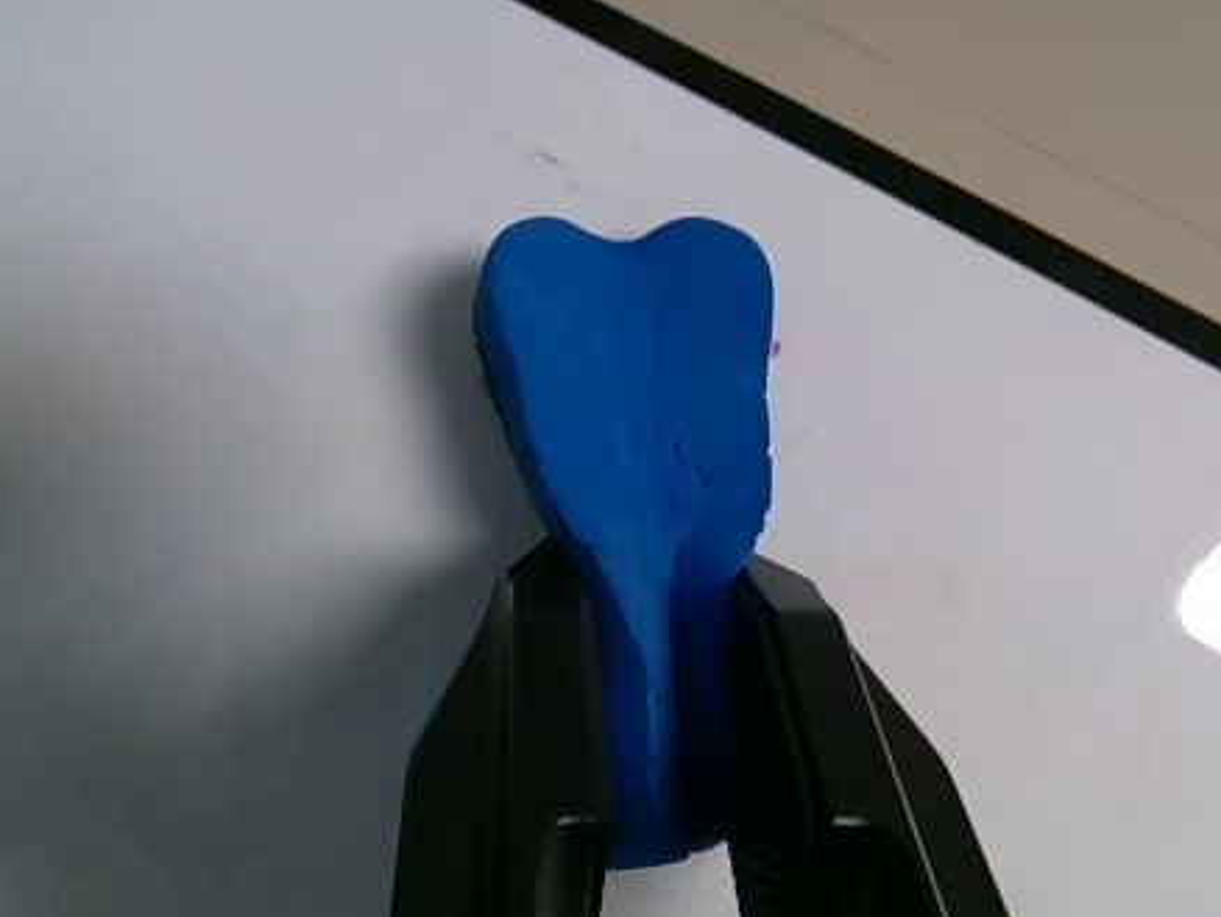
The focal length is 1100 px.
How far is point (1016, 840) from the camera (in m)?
0.156
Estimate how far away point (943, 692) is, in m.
0.160
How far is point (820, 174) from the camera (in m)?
0.176
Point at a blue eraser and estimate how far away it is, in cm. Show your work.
Location: (631, 441)
Edges: (624, 241), (624, 868)
Apparent size = 868 - 241 = 627 px
Physical size ≈ 7.3 cm
Distance = focal length × physical size / apparent size = 1100 × 7.3 / 627 = 12.8 cm
